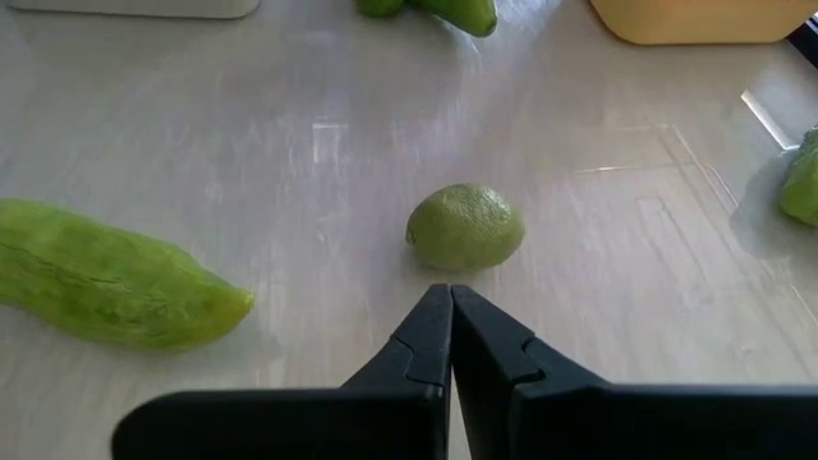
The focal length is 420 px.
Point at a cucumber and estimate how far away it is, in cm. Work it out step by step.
Position in the image: (111, 285)
Endpoints: (98, 339), (132, 232)
Apparent span = √((132 − 98)² + (339 − 232)²) = 112 px
Real span ≈ 4.4 cm
Distance from the camera = focal length × real span / apparent span = 420 × 4.4 / 112 = 16.5 cm
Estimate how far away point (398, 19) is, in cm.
34.0
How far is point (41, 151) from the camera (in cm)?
23.8
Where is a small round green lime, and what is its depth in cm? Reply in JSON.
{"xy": [464, 228], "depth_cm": 19.6}
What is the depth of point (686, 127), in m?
0.31
